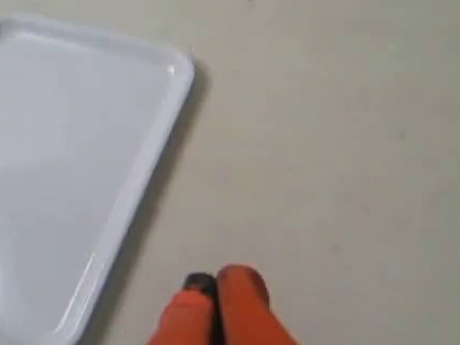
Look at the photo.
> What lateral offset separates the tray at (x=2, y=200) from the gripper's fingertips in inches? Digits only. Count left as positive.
5.9
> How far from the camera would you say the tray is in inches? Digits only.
15.3
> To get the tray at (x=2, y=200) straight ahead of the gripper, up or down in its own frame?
down
